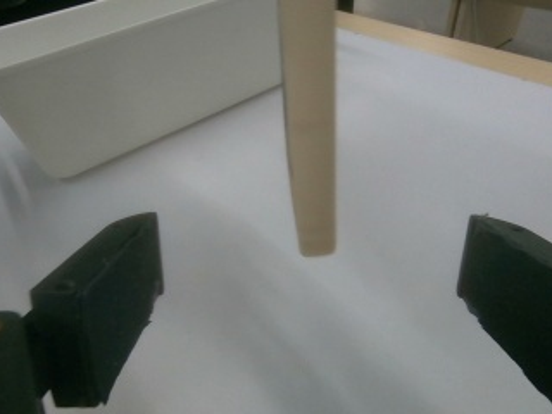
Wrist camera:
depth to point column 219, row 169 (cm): 29
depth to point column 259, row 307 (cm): 20
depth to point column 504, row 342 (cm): 8
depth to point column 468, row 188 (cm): 25
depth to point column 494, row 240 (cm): 9
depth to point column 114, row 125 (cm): 29
